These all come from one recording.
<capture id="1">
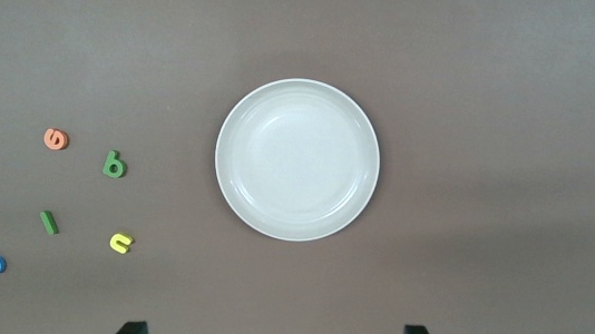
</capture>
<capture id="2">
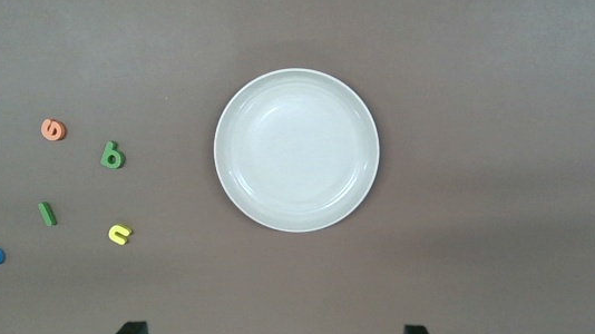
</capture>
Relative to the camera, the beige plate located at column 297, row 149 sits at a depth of 537 millimetres.
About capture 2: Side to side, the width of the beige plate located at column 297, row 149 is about 200 millimetres.
